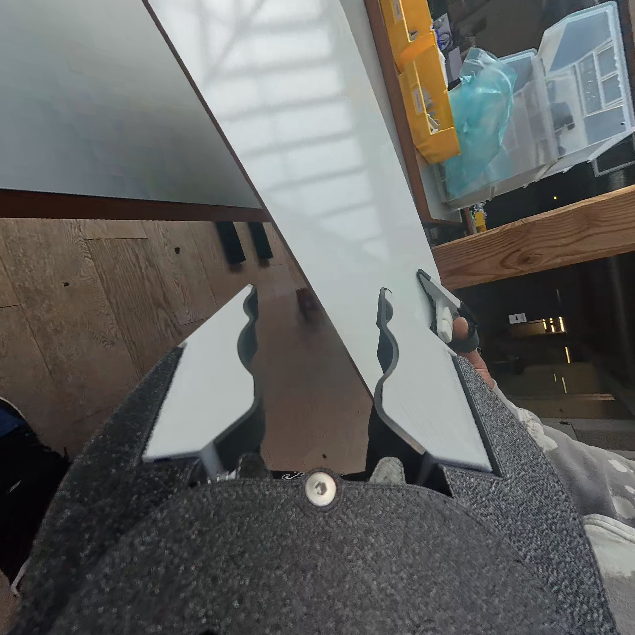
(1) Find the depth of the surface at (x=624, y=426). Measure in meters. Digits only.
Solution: 3.800
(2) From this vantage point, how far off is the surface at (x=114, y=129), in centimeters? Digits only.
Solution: 15.6
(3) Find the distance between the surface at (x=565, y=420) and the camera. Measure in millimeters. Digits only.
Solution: 4187
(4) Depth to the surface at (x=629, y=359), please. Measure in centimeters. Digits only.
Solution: 436.0
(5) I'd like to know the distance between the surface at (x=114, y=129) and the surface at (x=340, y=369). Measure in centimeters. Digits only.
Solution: 158.6
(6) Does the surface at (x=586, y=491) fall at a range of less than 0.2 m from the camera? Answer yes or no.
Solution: no
